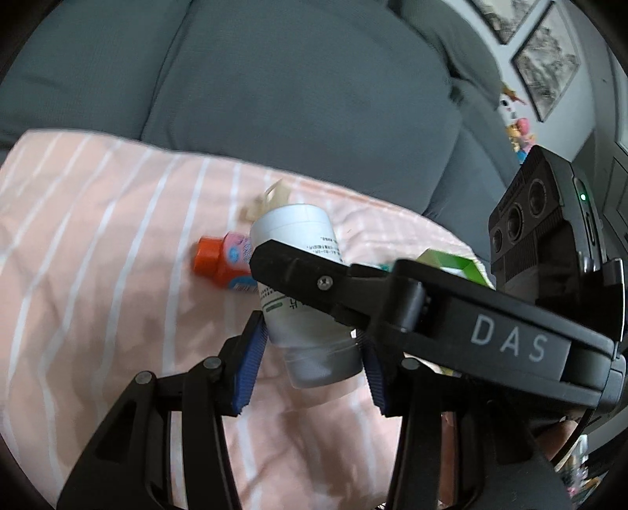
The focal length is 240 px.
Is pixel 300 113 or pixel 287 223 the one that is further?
pixel 300 113

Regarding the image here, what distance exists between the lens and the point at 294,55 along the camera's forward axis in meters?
0.301

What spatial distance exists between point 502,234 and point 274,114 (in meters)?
0.382

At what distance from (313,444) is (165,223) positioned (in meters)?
0.288

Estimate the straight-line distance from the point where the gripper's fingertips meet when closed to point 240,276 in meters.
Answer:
0.122

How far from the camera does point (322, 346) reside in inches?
3.78

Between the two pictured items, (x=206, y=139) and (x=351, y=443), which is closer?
(x=351, y=443)

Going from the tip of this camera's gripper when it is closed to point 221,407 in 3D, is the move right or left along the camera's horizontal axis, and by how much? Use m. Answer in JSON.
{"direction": "left", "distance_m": 0.030}

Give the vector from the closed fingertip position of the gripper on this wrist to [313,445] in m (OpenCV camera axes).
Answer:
(-0.001, 0.125, 0.028)

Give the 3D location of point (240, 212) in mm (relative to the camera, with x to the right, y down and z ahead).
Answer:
(-108, -64, 331)

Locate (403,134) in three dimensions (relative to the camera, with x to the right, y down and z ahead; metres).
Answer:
(0.191, -0.264, 0.448)

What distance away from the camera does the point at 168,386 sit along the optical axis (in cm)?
6.4

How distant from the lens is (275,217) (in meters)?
0.116

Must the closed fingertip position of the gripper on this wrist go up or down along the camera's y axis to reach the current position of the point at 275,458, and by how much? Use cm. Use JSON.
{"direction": "down", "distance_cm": 12.4}

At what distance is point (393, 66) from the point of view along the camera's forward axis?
364mm

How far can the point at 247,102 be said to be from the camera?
331 mm

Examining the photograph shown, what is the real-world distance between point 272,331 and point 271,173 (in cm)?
37.6

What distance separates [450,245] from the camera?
2.100 feet

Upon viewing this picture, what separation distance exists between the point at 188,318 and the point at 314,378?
0.155 meters

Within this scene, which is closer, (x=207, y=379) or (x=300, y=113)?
(x=207, y=379)

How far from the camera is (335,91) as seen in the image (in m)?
0.354

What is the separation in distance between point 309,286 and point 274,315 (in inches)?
1.38

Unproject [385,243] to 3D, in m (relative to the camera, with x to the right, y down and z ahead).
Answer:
(0.134, -0.026, 0.447)

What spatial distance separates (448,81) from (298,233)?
0.835 m

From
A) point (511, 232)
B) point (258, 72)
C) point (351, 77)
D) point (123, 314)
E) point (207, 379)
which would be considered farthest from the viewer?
point (351, 77)

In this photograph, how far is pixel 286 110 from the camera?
0.356 meters

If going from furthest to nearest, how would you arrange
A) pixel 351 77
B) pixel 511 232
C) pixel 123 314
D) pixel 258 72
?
1. pixel 351 77
2. pixel 258 72
3. pixel 123 314
4. pixel 511 232
